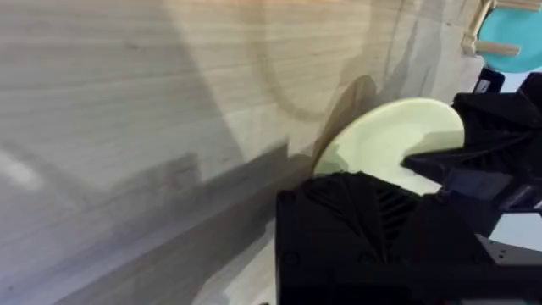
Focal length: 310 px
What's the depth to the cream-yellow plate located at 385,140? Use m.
0.198m
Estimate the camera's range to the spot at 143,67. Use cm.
8.2cm
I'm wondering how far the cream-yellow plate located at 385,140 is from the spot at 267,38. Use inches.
4.6in
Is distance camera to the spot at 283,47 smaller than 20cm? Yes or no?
yes
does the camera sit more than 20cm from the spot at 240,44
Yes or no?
no
